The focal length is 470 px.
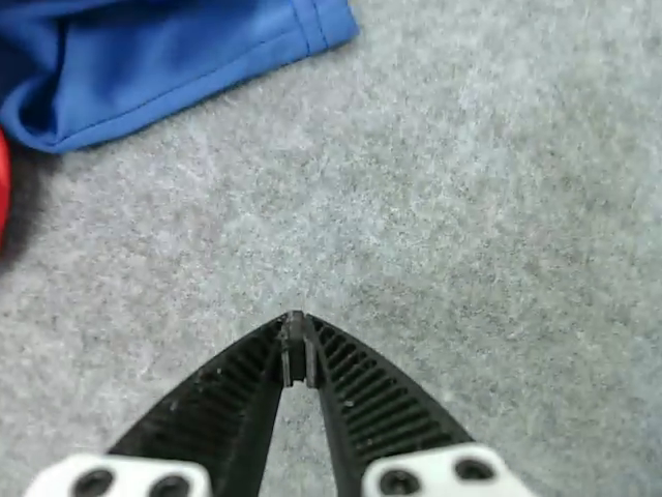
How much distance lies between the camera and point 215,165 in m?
0.161

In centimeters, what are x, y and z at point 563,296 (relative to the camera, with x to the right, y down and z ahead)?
(8.4, 1.8, 16.5)

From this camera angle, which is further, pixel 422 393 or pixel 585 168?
pixel 585 168

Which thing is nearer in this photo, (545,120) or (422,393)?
(422,393)

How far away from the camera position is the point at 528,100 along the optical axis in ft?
0.540

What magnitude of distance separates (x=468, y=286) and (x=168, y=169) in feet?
0.362

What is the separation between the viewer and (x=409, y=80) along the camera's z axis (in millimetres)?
163

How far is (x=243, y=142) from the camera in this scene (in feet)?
0.529

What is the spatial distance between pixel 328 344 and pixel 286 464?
69 mm

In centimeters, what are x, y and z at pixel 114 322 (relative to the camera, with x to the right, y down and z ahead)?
(-6.9, 2.6, 15.9)

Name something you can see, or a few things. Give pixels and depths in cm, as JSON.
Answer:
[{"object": "blue shirt", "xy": [155, 52], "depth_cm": 15.5}]

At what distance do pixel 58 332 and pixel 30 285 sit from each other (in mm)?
18

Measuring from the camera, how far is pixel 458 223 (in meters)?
0.163

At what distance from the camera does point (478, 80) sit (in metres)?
0.164

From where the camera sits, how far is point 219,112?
161 mm

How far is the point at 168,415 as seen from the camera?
3.50 inches

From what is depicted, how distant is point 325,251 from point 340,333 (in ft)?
0.154
